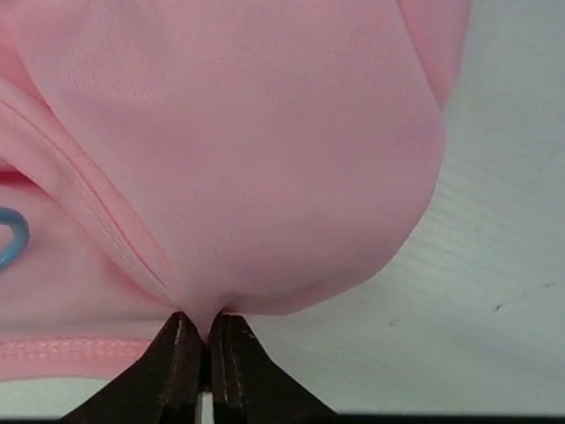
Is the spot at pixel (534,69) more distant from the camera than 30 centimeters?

Nope.

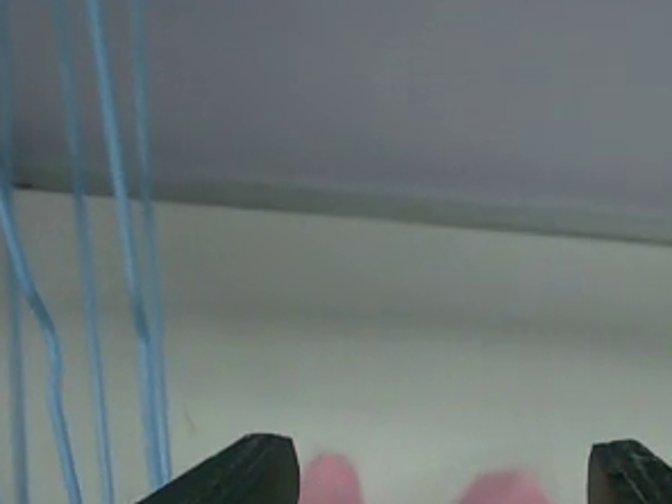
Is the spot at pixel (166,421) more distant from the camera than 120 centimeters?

Nope.

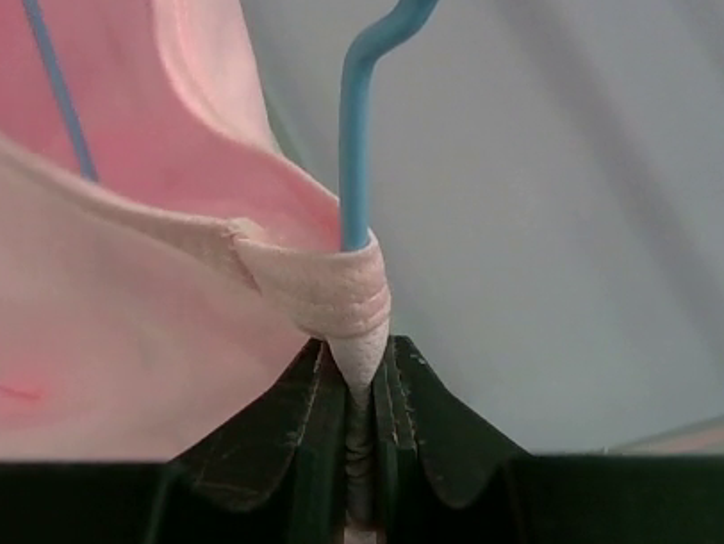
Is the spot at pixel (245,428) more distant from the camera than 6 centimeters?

Yep.

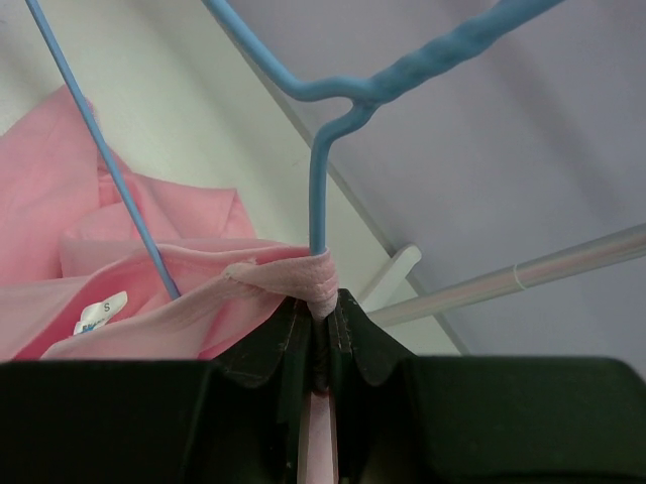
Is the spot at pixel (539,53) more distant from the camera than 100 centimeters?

Nope.

